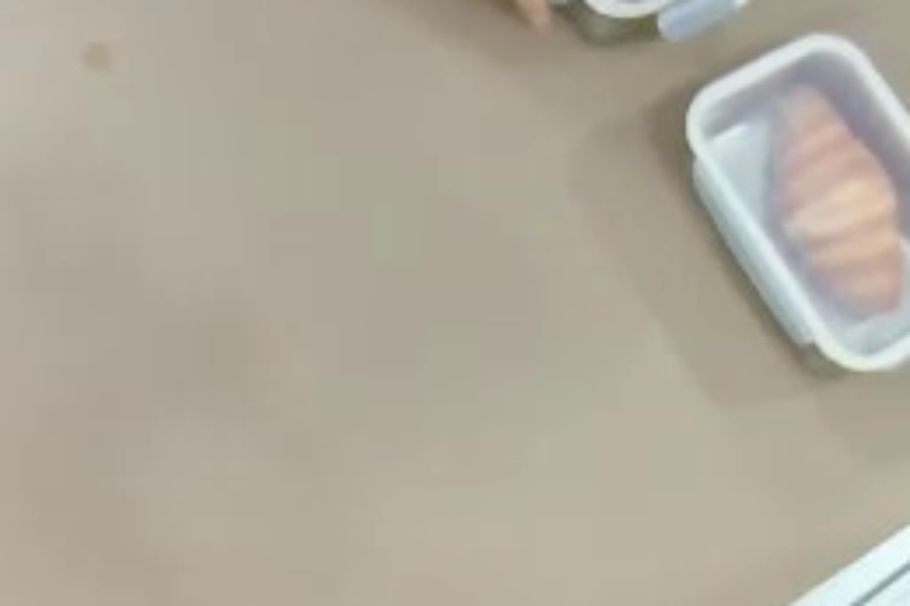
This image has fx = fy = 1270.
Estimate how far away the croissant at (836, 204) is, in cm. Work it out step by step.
True span: about 13.0 cm
Edges: (781, 121), (897, 296)
Span in the image = sqrt((897 - 781)^2 + (296 - 121)^2) = 210 px
Depth = focal length * true span / span in the image = 1270 * 13.0 / 210 = 78.6 cm
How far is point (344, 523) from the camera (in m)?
0.697
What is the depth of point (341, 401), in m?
0.715
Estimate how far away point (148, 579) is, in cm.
68.2
